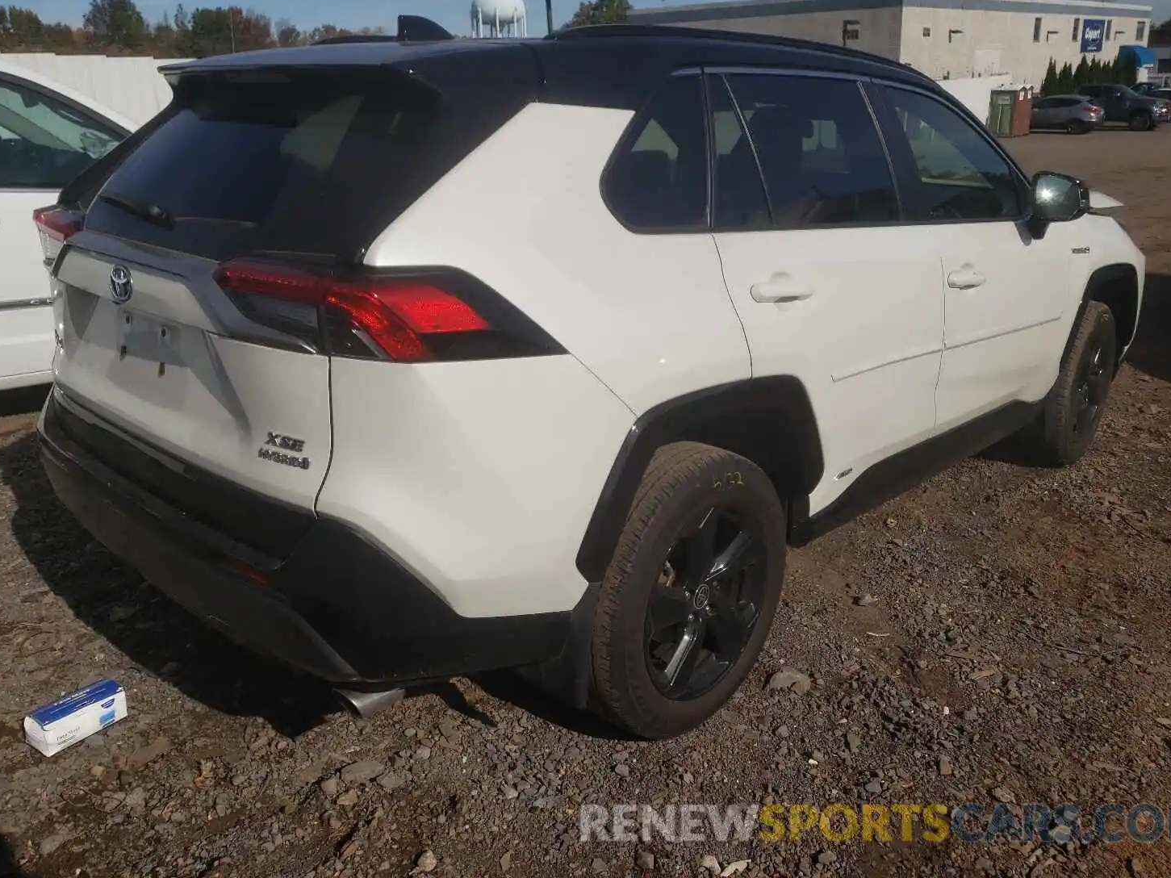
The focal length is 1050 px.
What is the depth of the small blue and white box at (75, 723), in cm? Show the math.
Opposite edges: (26, 741), (124, 690)
Physical span ≈ 29.8 cm
Span in pixels = sqrt((124 - 26)^2 + (741 - 690)^2) = 110 px
Distance = focal length * physical span / span in pixels = 1050 * 29.8 / 110 = 284.5 cm
